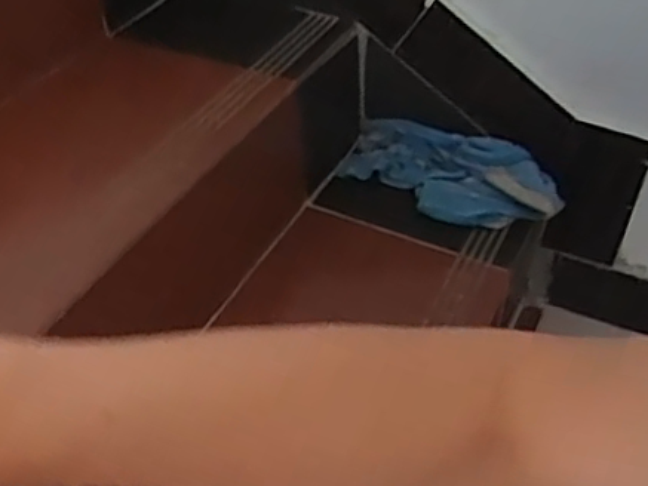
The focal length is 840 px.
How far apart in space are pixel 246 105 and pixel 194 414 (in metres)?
0.709

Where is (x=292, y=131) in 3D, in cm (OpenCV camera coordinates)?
(-4.0, -14.4, 107.5)

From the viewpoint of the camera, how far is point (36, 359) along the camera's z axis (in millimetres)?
318

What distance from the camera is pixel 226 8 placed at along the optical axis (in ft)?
4.010

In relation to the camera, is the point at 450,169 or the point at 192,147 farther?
the point at 450,169

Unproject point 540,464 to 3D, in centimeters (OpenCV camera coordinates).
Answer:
(8.9, 9.1, 33.9)

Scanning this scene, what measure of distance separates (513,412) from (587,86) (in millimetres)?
787

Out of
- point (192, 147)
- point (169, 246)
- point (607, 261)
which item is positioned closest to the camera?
point (192, 147)

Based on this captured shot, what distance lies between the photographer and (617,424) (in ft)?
1.062

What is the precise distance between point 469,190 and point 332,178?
0.183 meters

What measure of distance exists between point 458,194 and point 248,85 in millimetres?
310

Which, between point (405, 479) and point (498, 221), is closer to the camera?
point (405, 479)

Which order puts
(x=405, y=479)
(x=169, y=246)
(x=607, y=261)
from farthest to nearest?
(x=607, y=261) → (x=169, y=246) → (x=405, y=479)

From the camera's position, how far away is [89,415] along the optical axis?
12.51 inches

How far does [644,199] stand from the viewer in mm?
1088

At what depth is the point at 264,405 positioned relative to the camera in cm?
33.5

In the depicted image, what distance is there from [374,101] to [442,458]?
85.3 cm

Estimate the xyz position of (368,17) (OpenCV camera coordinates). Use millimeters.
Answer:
(61, -312, 1152)

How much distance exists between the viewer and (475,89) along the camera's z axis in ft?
3.622

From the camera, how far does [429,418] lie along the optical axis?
342 mm

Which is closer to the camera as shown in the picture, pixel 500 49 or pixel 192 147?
pixel 192 147

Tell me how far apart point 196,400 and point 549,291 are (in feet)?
3.214

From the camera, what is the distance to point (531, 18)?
1.017 metres
